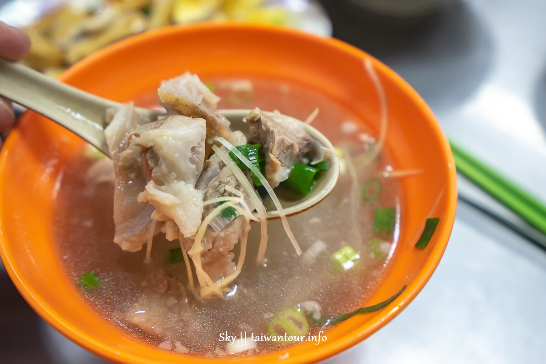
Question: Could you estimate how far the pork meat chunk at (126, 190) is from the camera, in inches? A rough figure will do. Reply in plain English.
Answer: 5 inches or so.

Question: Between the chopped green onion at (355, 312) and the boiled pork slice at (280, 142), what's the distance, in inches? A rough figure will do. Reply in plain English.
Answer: The distance is about 2 inches.

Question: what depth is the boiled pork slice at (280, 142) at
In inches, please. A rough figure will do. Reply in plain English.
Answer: 5 inches from the camera.

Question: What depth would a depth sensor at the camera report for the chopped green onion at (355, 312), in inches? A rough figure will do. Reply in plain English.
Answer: It's about 5 inches away.

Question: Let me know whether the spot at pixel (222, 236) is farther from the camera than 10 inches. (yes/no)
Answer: No

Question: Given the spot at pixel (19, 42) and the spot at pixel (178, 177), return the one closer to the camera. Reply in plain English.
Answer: The nearer one is the spot at pixel (178, 177).

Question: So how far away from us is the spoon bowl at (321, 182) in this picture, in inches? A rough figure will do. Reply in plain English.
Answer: That's 5 inches.

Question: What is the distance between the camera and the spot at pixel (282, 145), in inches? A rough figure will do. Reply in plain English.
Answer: Its depth is about 5 inches.

